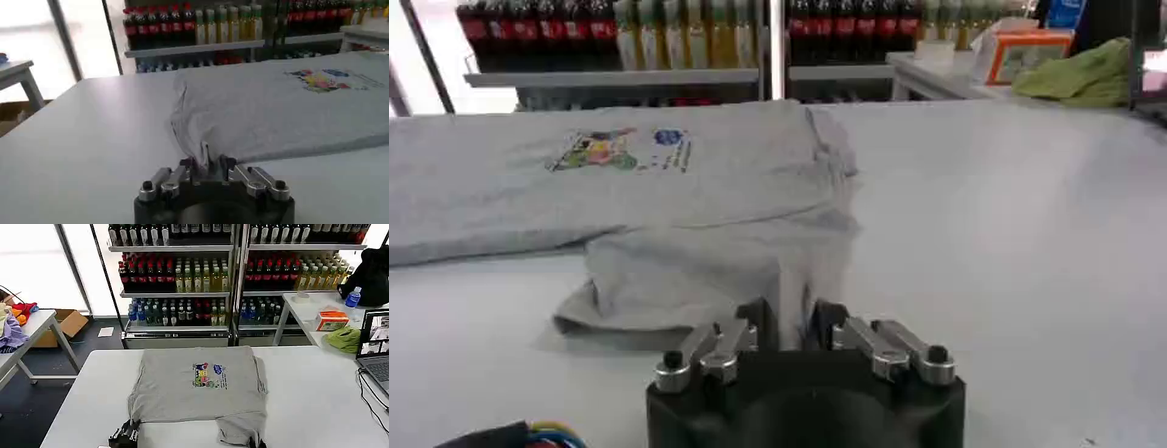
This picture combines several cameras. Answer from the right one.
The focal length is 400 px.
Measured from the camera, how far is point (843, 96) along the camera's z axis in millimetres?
1390
